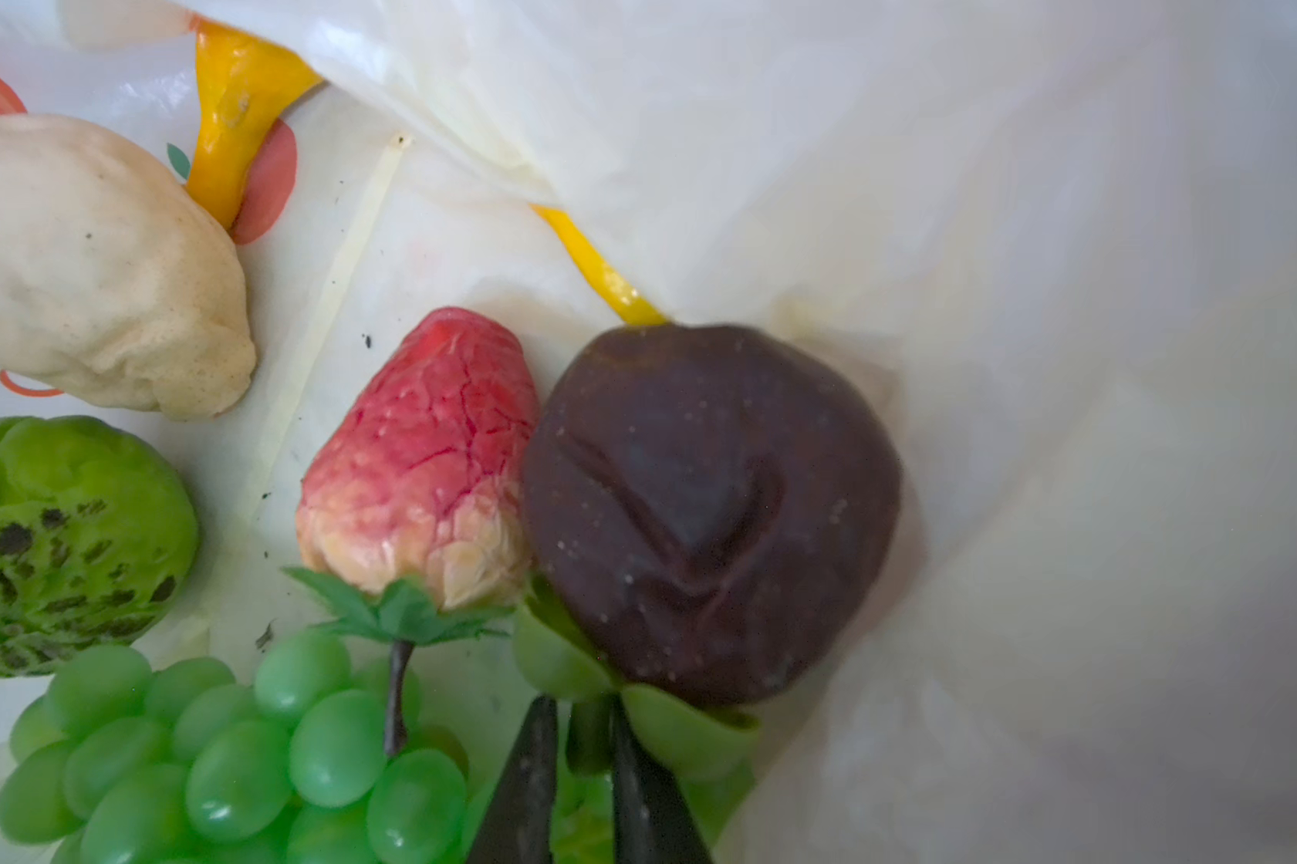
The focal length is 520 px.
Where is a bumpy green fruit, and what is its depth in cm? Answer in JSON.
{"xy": [18, 548], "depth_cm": 13.5}
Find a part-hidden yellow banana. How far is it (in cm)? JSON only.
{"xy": [234, 114], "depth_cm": 16.6}
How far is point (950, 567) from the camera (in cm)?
10.1
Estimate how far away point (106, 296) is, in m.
0.137
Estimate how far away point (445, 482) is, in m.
0.104
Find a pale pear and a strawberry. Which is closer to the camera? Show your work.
Pale pear: pixel (74, 259), depth ≈ 13.3 cm
Strawberry: pixel (427, 460), depth ≈ 10.6 cm
Comparison: 10.6 < 13.3
Closer to the camera: strawberry
